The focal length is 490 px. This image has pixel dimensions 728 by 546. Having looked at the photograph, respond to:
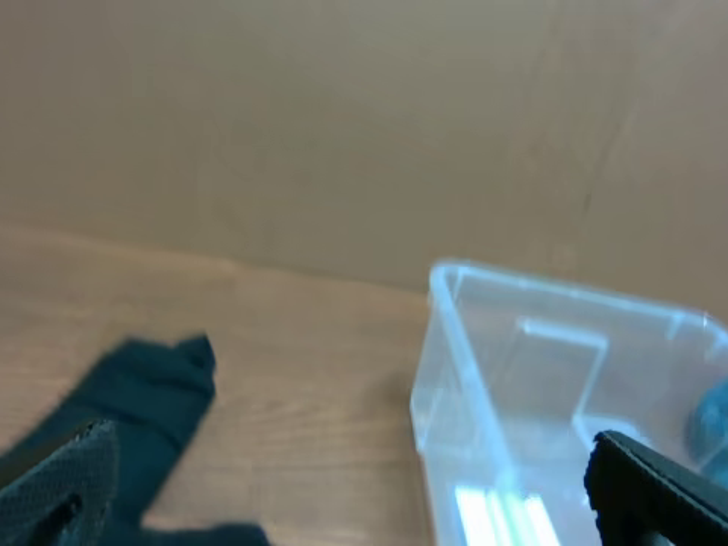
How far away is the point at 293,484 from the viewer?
359 millimetres

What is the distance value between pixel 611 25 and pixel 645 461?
62.9 centimetres

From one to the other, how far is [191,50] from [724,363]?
60.6 centimetres

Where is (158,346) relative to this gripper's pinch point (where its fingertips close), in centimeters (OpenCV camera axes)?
(-15.9, 2.4, 29.0)

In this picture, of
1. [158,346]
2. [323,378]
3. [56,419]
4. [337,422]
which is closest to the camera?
[56,419]

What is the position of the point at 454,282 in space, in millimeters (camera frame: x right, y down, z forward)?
(78, 9, 431)

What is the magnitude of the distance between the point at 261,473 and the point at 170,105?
41.9 cm

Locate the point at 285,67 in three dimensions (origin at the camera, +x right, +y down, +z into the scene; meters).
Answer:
(-0.088, -0.232, 0.552)

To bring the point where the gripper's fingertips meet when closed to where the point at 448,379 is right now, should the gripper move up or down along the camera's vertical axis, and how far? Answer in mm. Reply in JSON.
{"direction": "down", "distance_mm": 44}

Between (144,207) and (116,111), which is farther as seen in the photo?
(144,207)

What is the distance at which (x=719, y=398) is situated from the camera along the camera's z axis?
1.428 ft

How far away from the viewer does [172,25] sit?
520 millimetres

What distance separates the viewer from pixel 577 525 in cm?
38.7

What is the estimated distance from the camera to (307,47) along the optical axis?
545mm

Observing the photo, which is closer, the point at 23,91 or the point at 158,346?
the point at 158,346

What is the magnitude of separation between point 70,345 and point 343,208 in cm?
34.3

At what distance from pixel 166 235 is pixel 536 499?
510 mm

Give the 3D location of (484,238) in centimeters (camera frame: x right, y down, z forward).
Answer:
(16.2, -4.6, 66.9)

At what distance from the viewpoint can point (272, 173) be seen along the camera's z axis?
60.3 cm

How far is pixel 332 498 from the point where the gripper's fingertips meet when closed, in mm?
292

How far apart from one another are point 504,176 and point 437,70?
0.159m

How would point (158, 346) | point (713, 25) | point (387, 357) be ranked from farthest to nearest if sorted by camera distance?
point (713, 25) → point (387, 357) → point (158, 346)

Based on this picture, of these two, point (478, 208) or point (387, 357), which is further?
point (478, 208)

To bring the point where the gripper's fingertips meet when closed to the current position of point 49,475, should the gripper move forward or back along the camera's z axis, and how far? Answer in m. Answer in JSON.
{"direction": "back", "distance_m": 0.022}

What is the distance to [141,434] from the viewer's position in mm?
322

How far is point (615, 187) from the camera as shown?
65.7 centimetres

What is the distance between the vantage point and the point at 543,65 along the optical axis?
582mm
